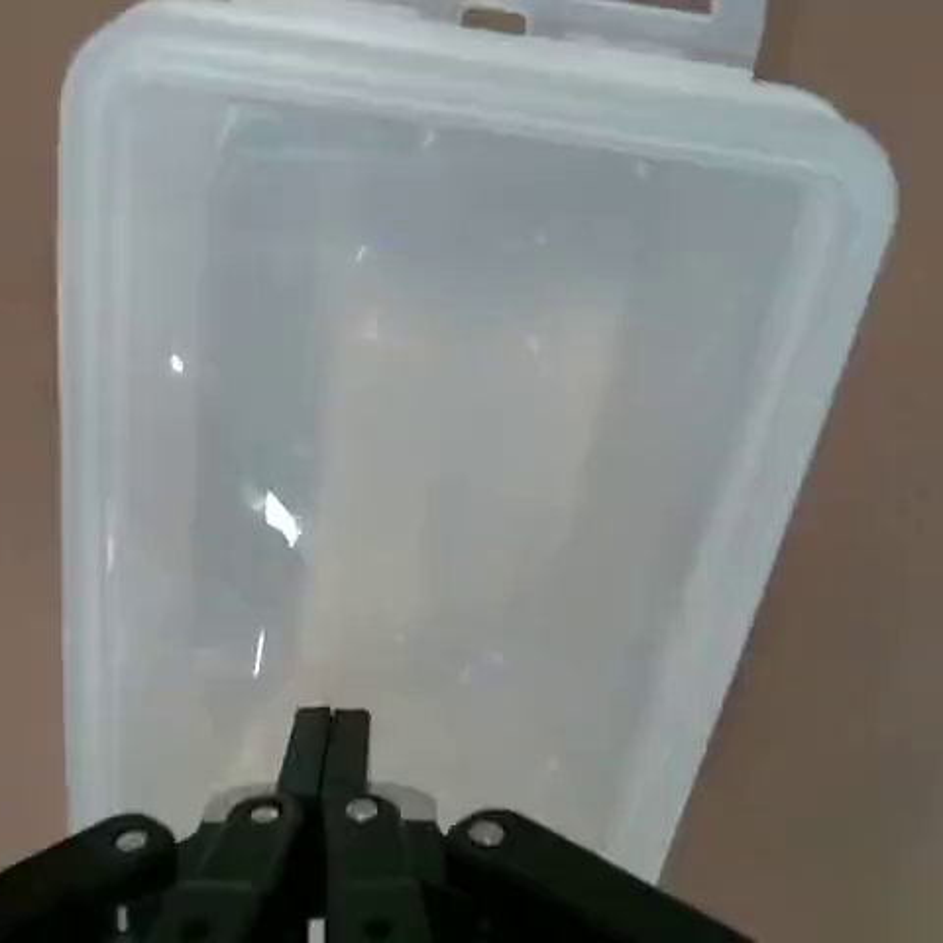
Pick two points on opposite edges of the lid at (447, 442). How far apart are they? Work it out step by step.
True size ≈ 24.6 cm
Opposite edges: (61, 442), (816, 442)
Apparent size = 816 − 61 = 755 px
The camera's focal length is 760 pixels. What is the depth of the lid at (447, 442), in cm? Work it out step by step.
Depth = focal length × true size / apparent size = 760 × 24.6 / 755 = 24.8 cm
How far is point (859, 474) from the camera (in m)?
0.276
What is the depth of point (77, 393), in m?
0.241
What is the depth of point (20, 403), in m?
0.285
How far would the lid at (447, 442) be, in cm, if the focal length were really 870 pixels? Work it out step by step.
Depth = focal length × true size / apparent size = 870 × 24.6 / 755 = 28.3 cm
